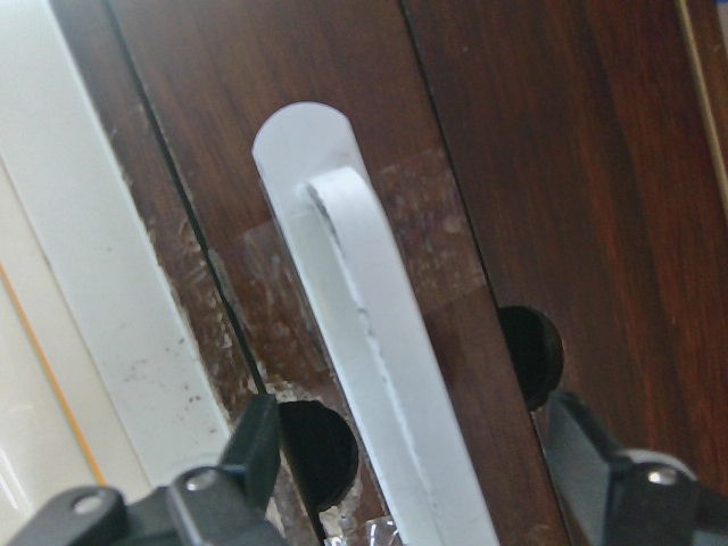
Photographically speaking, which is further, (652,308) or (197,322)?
(652,308)

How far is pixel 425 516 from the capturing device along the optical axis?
6.50 inches

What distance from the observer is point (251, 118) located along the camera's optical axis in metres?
0.15

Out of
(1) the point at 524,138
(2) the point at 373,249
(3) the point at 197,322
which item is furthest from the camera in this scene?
(1) the point at 524,138

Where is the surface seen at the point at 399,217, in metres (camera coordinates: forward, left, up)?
(0.166, -0.008, 0.017)

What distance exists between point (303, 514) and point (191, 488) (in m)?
0.08

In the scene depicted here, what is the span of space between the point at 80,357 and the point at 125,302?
0.067ft

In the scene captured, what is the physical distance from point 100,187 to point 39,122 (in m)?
0.02

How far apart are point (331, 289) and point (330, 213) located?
3.2 centimetres

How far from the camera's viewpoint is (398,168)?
16.5cm

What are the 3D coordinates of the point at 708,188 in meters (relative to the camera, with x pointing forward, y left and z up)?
(0.190, -0.120, 0.030)

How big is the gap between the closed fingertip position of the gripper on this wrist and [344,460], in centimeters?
3.3

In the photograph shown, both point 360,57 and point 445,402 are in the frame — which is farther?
point 360,57

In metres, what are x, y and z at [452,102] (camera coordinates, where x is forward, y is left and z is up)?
(0.167, -0.025, 0.053)

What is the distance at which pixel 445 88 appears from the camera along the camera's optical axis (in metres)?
0.17

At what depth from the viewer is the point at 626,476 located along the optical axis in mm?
102

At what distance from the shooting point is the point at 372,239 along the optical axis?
129mm

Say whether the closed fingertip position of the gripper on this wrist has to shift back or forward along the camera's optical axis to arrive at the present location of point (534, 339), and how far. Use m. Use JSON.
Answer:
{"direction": "forward", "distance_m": 0.023}

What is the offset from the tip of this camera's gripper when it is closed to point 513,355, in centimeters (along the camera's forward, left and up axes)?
(2.3, -3.6, 1.0)

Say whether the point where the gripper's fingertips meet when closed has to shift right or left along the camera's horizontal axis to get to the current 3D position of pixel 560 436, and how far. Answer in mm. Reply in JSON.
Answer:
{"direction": "right", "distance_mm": 37}

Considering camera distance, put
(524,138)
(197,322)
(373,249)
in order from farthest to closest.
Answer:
(524,138), (197,322), (373,249)

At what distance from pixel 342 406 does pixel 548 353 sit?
7.4 centimetres

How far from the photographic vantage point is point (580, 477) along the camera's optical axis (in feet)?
0.40

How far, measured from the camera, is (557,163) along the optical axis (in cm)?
17.7

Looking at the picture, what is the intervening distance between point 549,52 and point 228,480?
157 millimetres

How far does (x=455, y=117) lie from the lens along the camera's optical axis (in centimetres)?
16.8

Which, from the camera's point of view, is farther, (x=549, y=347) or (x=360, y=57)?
(x=549, y=347)
